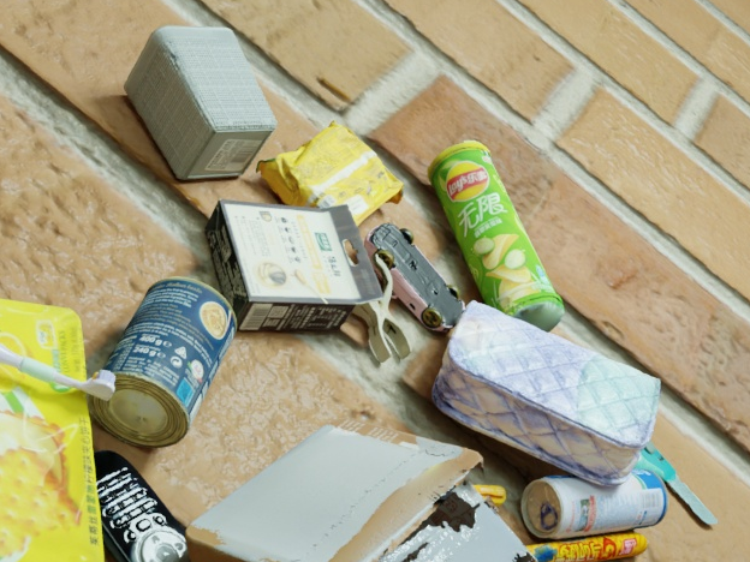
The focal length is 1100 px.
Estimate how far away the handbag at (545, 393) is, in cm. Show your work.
Edge pixels: (444, 353), (649, 441)
Physical span across the line of sight: about 19.8 cm
Span in pixels = sqrt((649 - 444)^2 + (441 - 353)^2) = 223 px
Depth = focal length * physical span / span in pixels = 1100 * 19.8 / 223 = 97.7 cm
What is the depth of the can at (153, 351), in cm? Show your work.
Edge pixels: (205, 283), (127, 443)
Physical span across the line of sight: about 13.0 cm
Span in pixels = sqrt((205 - 127)^2 + (443 - 283)^2) = 178 px
Depth = focal length * physical span / span in pixels = 1100 * 13.0 / 178 = 80.3 cm
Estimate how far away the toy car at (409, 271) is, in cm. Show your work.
Edge pixels: (373, 228), (453, 327)
Physical span across the line of sight: about 12.1 cm
Span in pixels = sqrt((453 - 373)^2 + (327 - 228)^2) = 127 px
Depth = focal length * physical span / span in pixels = 1100 * 12.1 / 127 = 104.8 cm
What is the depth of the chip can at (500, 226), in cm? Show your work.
Edge pixels: (453, 145), (544, 331)
Physical span across the line of sight: about 21.1 cm
Span in pixels = sqrt((544 - 453)^2 + (331 - 145)^2) = 207 px
Depth = focal length * physical span / span in pixels = 1100 * 21.1 / 207 = 112.1 cm
